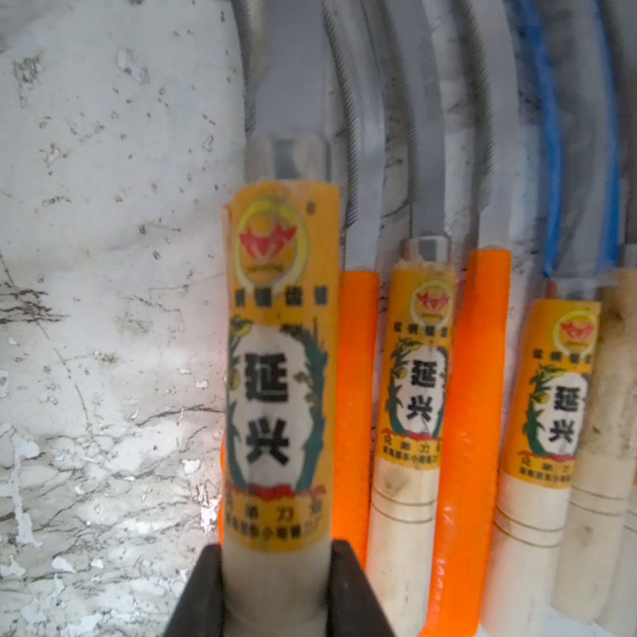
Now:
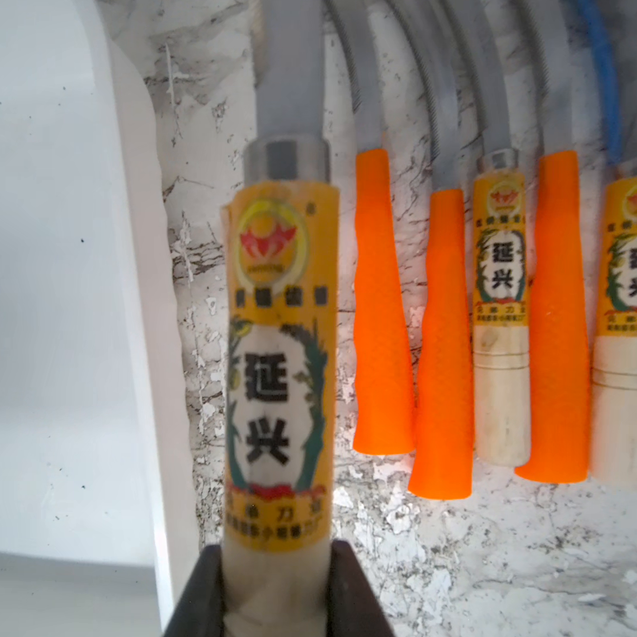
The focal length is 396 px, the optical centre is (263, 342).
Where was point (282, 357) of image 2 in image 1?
moved
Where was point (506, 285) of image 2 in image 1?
[424, 417]
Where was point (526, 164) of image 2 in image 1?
[455, 255]
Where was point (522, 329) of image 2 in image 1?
[435, 472]
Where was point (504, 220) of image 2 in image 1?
[430, 332]
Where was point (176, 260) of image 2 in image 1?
out of view
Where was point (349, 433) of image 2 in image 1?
hidden
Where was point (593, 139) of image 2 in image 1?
[526, 237]
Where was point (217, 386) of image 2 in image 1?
[9, 503]
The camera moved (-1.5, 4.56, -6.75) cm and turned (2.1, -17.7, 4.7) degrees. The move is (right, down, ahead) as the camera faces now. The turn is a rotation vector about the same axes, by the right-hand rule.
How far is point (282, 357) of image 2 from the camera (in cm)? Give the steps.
Match in image 1: it moved, so can't triangulate
Depth by eye ≈ 6.2 cm
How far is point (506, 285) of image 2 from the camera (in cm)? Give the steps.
Match in image 1: (424, 417)
Lens distortion: small
Without the rotation = (424, 417) rotated by (-2.1, 17.7, -4.7) degrees = (604, 427)
Disparity in y = 427 - 285 = 142 px
Pixels from centre = 427 - 342 = 85 px
Depth = (focal length × move down - pixels from centre × move ahead) / disparity = (396 × 4.56 - 85 × (-6.75)) / 142 = (1805.76 - (-573.75)) / 142 = 2379.51 / 142 = 16.8 cm
